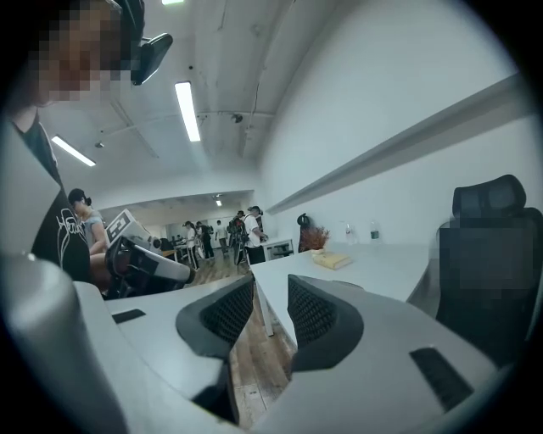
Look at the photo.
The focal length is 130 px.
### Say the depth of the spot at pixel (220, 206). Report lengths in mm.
4467 millimeters

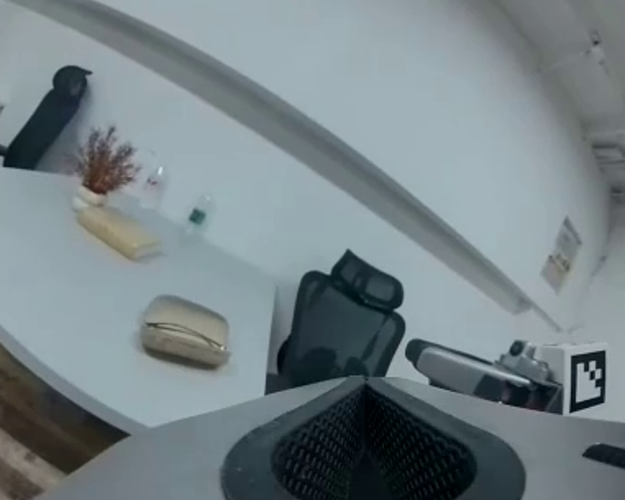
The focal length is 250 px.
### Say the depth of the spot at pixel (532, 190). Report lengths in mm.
1229 millimeters

